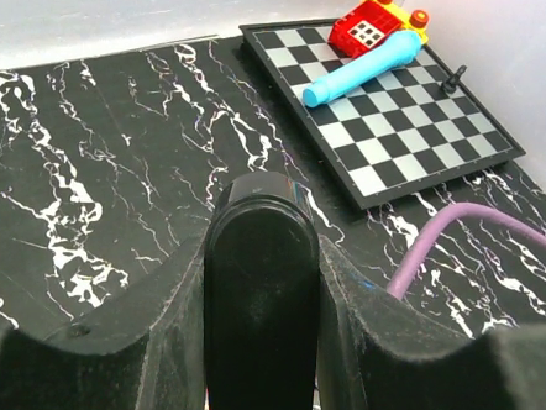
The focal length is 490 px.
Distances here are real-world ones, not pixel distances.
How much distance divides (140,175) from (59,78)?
159 mm

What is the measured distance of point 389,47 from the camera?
67.0 cm

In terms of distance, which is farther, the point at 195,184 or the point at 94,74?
the point at 94,74

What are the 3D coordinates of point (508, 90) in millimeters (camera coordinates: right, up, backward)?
(351, 171, -714)

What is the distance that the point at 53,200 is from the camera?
0.455 m

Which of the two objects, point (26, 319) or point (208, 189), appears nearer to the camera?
point (26, 319)

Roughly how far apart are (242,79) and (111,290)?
0.331m

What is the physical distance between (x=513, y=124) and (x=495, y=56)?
0.106 metres

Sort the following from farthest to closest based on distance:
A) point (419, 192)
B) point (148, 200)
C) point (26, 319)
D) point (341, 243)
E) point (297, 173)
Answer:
1. point (419, 192)
2. point (297, 173)
3. point (341, 243)
4. point (148, 200)
5. point (26, 319)

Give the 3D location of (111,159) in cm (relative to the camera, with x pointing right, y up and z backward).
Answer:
(-16.8, 4.7, -50.0)

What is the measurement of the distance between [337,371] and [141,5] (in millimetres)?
582

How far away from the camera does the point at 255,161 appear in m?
0.558

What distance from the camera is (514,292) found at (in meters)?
0.566

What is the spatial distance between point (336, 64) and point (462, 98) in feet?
0.676

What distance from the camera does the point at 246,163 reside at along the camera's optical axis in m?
0.551

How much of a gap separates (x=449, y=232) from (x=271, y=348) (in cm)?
51.1

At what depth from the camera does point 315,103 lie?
0.597 m

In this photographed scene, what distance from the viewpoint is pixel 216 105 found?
589 millimetres

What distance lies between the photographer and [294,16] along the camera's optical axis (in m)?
0.740

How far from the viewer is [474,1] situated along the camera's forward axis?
2.389 ft

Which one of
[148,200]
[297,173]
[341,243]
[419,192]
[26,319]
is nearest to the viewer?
[26,319]

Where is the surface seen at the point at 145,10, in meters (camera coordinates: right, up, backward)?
(-0.158, 0.240, -0.585)

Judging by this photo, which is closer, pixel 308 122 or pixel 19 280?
pixel 19 280
